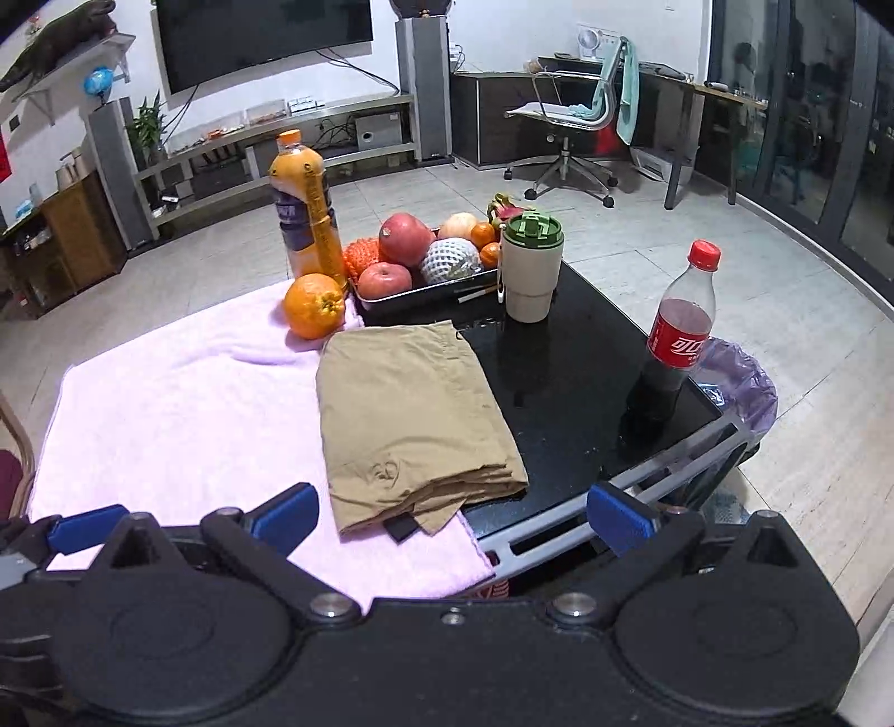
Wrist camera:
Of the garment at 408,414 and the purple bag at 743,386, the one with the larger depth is the purple bag.
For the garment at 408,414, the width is 19.9 cm.
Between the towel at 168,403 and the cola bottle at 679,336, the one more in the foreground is the cola bottle.
